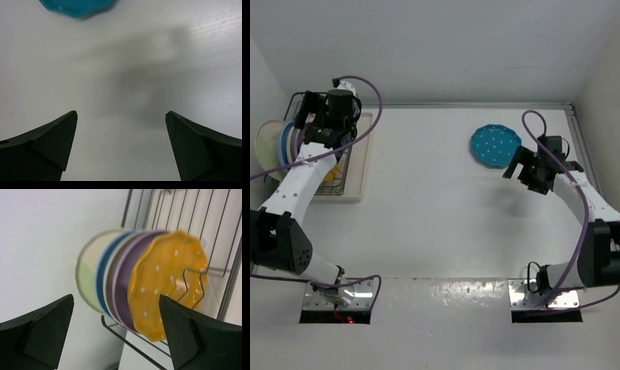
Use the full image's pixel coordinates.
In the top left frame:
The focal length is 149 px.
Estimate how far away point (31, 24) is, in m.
0.27
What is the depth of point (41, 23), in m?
0.26
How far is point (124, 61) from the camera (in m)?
0.23
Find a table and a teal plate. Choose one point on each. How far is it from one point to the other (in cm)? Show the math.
Table: at (121, 68), depth: about 23.7 cm
Teal plate: at (77, 7), depth: about 21.8 cm
Difference across the image: about 10.9 cm
Depth difference = 23.7 - 21.8 = 1.9 cm
Total distance = sqrt(difference across the image^2 + depth difference^2) = sqrt(10.9^2 + 1.9^2) = 11.1 cm
